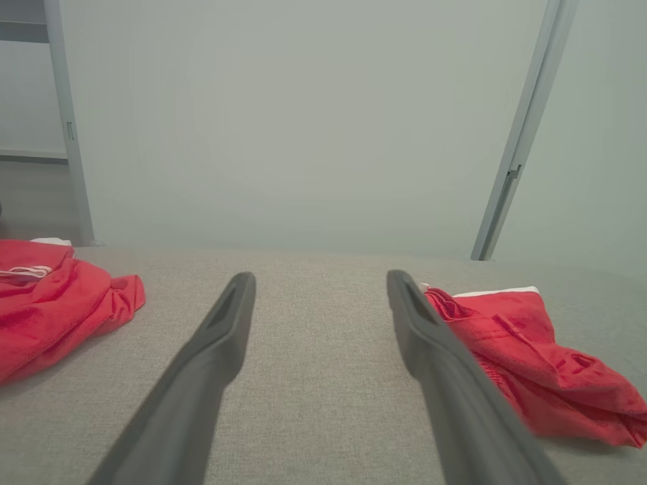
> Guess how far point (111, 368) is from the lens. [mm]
250 millimetres
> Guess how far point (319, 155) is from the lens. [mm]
725 millimetres
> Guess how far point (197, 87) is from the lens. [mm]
649 millimetres
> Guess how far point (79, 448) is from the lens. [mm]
193 millimetres
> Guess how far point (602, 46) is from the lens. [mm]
698 millimetres
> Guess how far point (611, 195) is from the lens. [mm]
834 millimetres
